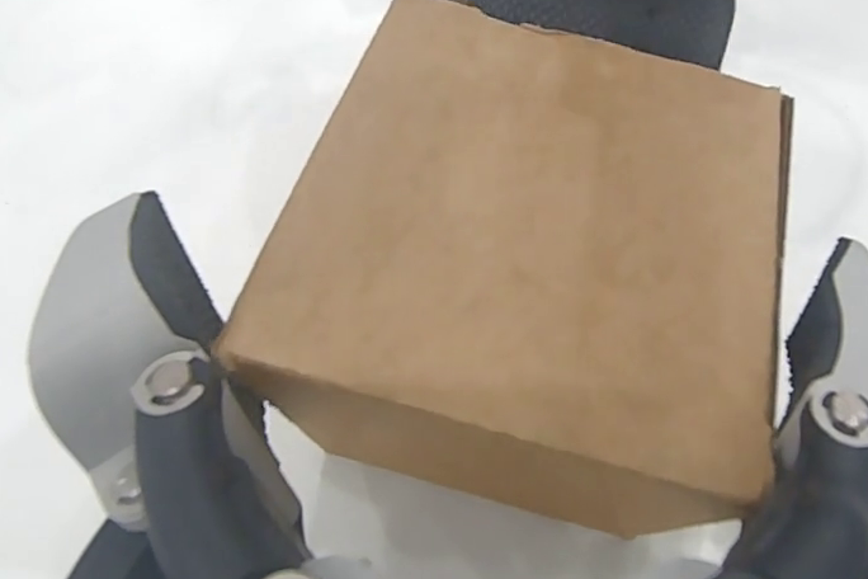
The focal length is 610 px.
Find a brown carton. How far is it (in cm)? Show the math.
Location: (513, 286)
Endpoints: (307, 163), (774, 369)
Size in the image = sqrt((774 - 307)^2 + (369 - 163)^2) = 510 px
Real size ≈ 8.2 cm
Distance = focal length * real size / size in the image = 610 * 8.2 / 510 = 9.8 cm
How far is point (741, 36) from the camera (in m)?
0.246
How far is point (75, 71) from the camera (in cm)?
21.1
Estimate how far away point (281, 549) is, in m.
0.067
